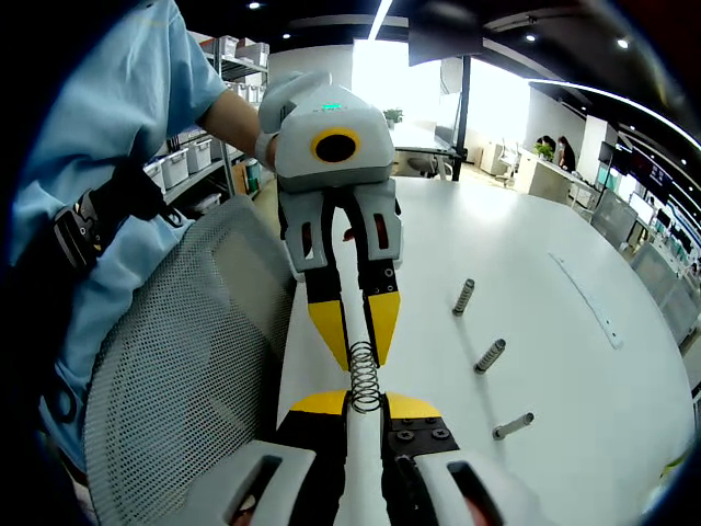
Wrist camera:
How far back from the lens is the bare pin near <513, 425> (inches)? 6.1 inches.
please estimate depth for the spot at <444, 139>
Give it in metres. 0.906 metres.
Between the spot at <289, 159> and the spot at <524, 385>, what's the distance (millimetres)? 332 millimetres.
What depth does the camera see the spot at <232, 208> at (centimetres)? 27.5 centimetres.
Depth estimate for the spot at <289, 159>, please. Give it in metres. 0.116 metres.
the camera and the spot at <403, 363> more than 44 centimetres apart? No.
